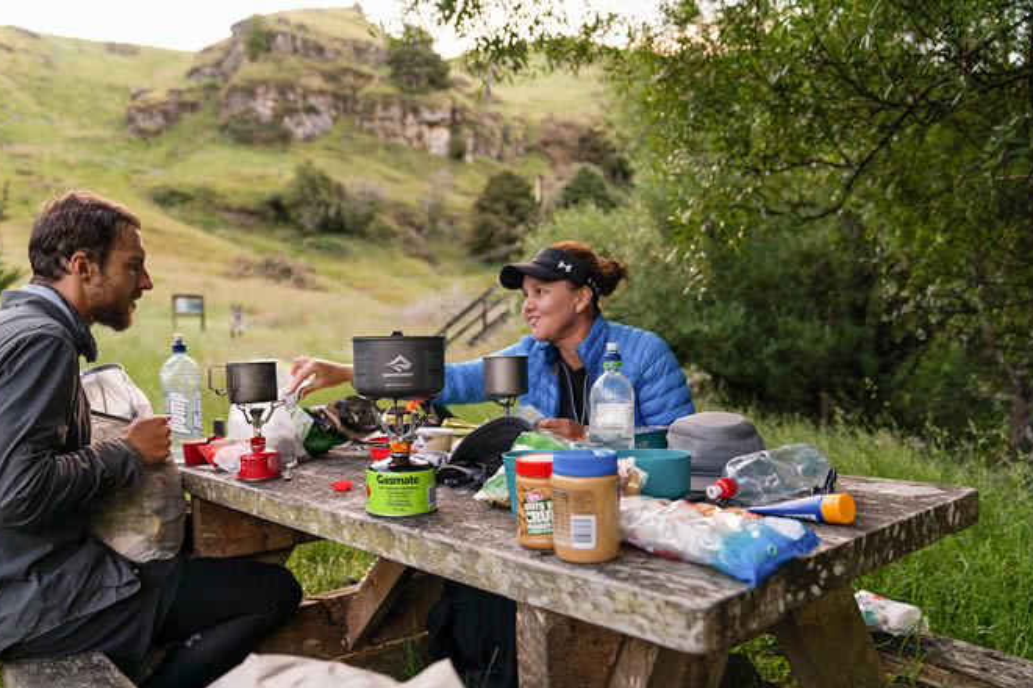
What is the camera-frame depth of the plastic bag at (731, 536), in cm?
120.8
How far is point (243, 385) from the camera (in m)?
2.131
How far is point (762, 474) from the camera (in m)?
1.581
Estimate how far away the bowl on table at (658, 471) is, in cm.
153.9
